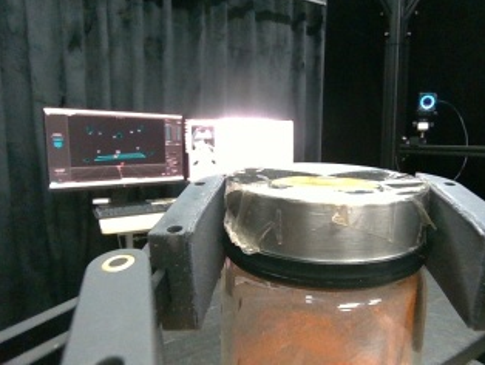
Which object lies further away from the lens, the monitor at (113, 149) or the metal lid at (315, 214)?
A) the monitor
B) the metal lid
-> A) the monitor
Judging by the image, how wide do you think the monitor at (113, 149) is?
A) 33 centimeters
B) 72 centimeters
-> A) 33 centimeters
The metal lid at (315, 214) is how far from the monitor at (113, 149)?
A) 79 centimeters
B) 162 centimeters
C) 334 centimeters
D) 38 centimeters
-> B) 162 centimeters
